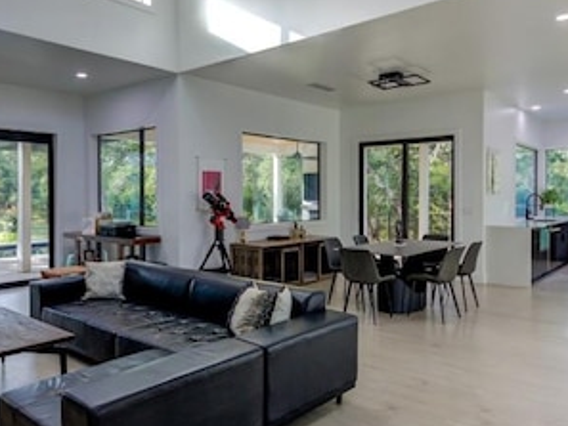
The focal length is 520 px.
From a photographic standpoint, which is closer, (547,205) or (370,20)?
(370,20)

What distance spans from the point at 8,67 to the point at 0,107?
1.06 metres

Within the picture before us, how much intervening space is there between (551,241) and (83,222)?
320 inches

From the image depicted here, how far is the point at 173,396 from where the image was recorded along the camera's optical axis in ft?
7.72

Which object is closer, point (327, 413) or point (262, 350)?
point (262, 350)

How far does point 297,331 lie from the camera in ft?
10.4

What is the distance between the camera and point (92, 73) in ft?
22.6

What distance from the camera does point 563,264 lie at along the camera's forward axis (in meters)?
10.7

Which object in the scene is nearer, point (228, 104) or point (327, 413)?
point (327, 413)

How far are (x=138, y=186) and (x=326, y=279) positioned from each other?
3387mm

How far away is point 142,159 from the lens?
776 centimetres

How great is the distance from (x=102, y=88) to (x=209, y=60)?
2271 mm

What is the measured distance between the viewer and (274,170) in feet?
29.5

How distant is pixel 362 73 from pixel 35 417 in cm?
604

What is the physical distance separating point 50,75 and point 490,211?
7.07 m

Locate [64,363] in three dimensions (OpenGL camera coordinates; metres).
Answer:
(-1.52, -1.03, -3.46)

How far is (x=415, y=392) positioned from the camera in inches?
150

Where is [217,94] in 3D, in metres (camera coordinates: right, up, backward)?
(-1.02, 1.76, -7.58)

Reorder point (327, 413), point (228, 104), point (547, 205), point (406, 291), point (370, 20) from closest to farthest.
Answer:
point (327, 413), point (370, 20), point (406, 291), point (228, 104), point (547, 205)

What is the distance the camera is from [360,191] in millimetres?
9895

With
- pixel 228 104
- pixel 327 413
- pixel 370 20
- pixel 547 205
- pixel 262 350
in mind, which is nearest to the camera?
pixel 262 350

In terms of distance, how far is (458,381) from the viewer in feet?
13.3

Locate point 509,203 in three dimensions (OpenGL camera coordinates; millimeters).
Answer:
(3945, 186, -9694)
